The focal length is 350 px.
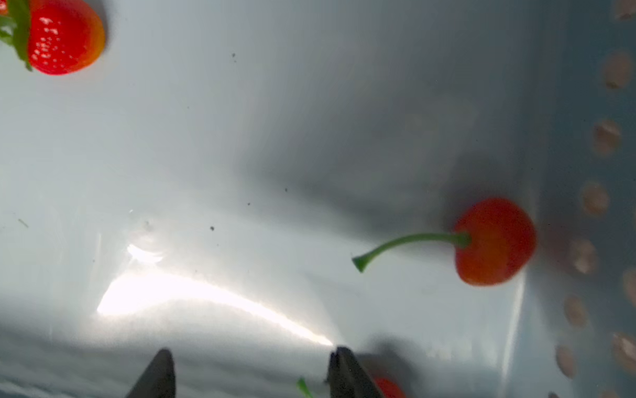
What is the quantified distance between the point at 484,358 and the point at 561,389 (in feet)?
0.082

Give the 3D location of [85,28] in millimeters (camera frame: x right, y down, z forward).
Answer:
(-78, -53, 103)

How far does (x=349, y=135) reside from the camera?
0.121 m

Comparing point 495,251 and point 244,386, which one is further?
point 244,386

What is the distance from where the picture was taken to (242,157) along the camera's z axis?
12.3 centimetres

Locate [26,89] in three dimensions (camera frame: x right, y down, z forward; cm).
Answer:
(-11.2, -3.9, 11.6)

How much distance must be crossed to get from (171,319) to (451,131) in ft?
0.407

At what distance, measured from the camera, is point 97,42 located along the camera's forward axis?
4.23 inches

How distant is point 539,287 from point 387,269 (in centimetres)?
4.6

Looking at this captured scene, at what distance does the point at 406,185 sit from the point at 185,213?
0.080 m

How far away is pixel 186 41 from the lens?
0.112m

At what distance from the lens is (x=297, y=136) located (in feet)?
0.397

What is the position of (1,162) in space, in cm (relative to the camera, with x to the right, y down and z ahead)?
(-12.9, -1.4, 12.3)

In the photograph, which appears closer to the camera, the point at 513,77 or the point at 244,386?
the point at 513,77

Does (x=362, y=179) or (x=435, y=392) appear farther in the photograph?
(x=435, y=392)

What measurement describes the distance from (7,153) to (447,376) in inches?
7.45

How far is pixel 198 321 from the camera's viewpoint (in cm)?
14.1

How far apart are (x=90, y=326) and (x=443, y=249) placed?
146 mm

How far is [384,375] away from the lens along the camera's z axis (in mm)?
146

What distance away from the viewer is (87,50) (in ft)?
0.346

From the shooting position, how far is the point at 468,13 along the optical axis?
0.111 metres
